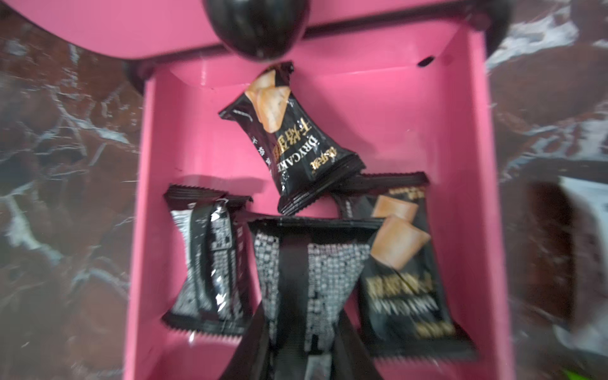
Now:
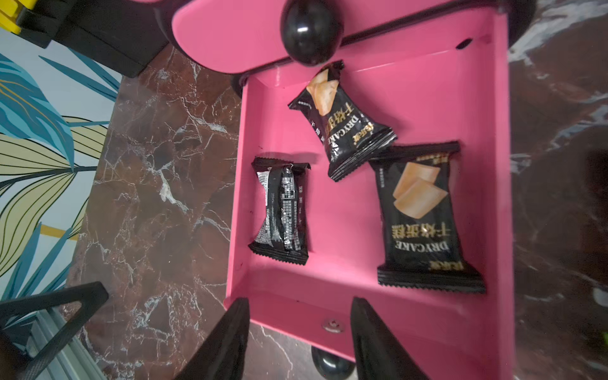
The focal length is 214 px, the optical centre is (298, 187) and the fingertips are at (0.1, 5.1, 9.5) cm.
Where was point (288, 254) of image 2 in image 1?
[225, 325]
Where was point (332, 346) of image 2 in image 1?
out of view
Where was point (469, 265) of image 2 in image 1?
[457, 325]
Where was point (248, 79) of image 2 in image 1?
[155, 72]
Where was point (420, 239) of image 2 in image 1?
[402, 296]
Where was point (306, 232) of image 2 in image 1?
[250, 288]
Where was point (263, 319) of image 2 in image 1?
out of view
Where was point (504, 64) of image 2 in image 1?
[484, 87]
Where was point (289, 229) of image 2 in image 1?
[226, 291]
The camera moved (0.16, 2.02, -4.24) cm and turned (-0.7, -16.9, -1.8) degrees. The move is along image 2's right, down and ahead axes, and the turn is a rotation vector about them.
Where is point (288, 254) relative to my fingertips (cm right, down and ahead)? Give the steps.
Same point in image 1: (225, 325)
Lens distortion: small
Corrected for the turn = (225, 325) rotated by (0.7, 16.9, 1.8) degrees = (287, 313)
Disparity in y = 313 - 254 = 59 px
Pixels from centre = 313 - 187 = 126 px
Depth = (focal length * move down - pixels from centre * move ahead) / disparity = (214 * 2.02 - 126 * (-4.24)) / 59 = (432.28 - (-534.24)) / 59 = 966.52 / 59 = 16.4 cm
Right of the camera ~ -0.8 cm
Down from the camera ~ 4.8 cm
Offset = (right, down, depth) - fingertips = (-0.8, 4.8, 16.4) - (0.1, 5.1, 9.5) = (-0.9, -0.3, 6.9) cm
Would closing now pinch that exact spot? no
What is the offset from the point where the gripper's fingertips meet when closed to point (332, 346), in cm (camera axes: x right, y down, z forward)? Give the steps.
Same point in image 1: out of view, so can't triangulate
Estimated depth ~ 13.0 cm
Right of the camera ~ 2.1 cm
Down from the camera ~ 9.0 cm
Offset = (right, down, depth) - fingertips = (2.1, 9.0, 13.0) - (0.1, 5.1, 9.5) = (2.0, 3.9, 3.5) cm
Would closing now pinch that exact spot? no
